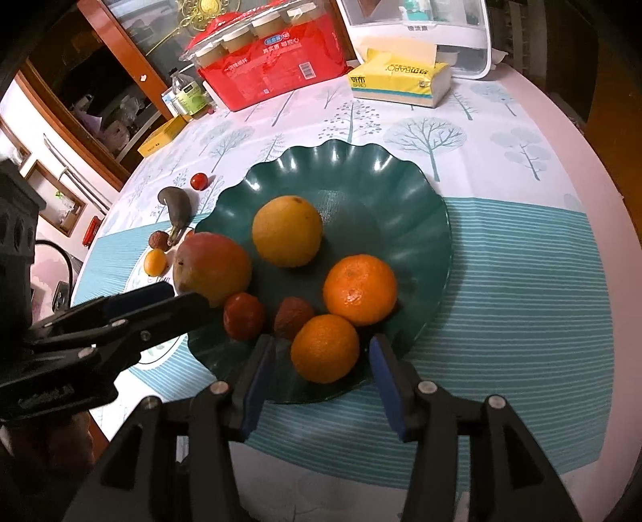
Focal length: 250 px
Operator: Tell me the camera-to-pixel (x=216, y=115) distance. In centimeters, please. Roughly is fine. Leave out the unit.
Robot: 51
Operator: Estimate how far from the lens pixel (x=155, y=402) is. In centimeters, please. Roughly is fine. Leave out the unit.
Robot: 6
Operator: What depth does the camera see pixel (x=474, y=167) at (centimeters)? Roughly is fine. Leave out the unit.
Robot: 19
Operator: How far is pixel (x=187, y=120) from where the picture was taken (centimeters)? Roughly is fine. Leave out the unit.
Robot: 59
